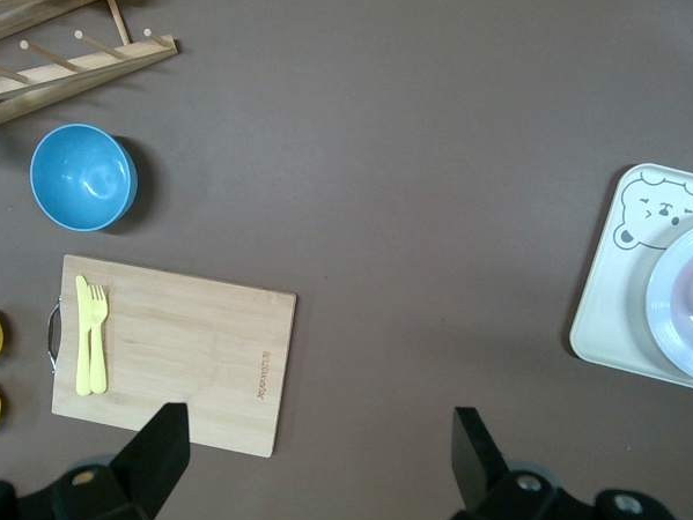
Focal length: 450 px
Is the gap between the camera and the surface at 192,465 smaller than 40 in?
Yes.
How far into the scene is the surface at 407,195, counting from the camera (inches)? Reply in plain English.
Its depth is about 23.3 in.
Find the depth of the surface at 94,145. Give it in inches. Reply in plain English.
23.0 in, roughly.
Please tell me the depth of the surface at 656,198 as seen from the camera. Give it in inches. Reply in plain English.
I'd say 22.3 in.
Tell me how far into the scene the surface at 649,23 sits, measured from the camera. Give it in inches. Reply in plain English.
Roughly 21.6 in.
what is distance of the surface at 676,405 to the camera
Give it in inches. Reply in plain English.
I'd say 23.4 in.
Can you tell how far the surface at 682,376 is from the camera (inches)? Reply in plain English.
That's 23.2 in.
